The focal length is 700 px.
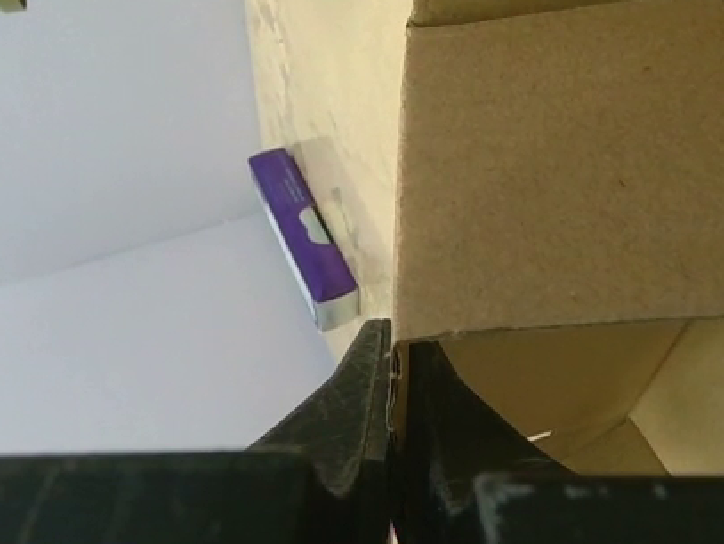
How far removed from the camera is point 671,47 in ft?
0.342

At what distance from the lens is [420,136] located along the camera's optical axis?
10.4 centimetres

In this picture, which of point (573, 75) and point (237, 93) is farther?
point (237, 93)

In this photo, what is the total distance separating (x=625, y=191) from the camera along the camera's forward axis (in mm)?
94

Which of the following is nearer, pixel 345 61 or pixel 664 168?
pixel 664 168

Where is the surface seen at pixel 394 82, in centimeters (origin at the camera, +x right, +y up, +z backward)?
(1.7, 9.8, -36.1)

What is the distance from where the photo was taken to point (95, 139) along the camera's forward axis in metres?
0.775

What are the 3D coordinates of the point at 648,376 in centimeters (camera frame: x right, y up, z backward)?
(9.2, -3.3, -21.9)

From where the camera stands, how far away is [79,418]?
2.834 ft

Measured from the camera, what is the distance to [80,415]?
866 mm

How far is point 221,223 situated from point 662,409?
2.738ft

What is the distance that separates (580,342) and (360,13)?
9.89 inches

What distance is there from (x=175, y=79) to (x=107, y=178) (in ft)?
0.555

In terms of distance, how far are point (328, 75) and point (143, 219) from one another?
52.7 cm

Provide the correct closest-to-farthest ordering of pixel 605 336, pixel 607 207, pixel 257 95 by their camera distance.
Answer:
pixel 607 207, pixel 605 336, pixel 257 95

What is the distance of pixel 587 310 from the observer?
0.287 ft

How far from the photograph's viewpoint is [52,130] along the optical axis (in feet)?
2.429

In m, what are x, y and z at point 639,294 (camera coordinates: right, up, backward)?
(0.035, -0.003, -0.087)

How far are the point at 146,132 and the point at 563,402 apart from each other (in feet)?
2.217

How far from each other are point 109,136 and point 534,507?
31.94 inches

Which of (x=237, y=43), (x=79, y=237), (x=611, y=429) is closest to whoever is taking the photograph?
(x=611, y=429)

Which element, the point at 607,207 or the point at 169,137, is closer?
the point at 607,207

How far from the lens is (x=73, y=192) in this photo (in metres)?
0.836
